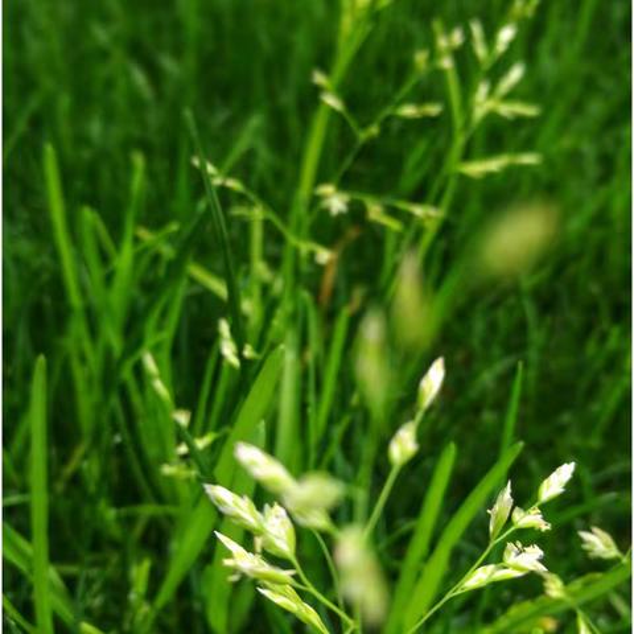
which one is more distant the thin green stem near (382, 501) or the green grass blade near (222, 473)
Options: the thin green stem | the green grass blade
the green grass blade
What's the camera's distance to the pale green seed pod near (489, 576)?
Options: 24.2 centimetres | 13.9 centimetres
13.9 centimetres
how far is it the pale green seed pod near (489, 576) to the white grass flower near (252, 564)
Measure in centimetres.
1.9 centimetres
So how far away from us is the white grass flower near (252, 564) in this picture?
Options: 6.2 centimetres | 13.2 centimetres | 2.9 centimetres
13.2 centimetres
